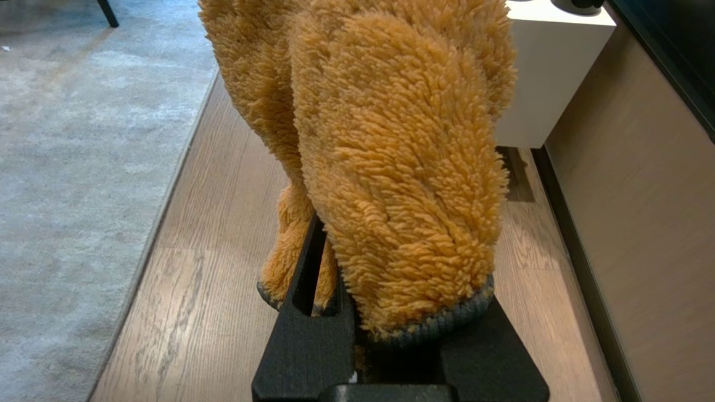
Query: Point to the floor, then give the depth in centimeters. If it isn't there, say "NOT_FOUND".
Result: column 208, row 230, 86 cm
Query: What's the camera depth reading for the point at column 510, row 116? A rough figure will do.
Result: 88 cm
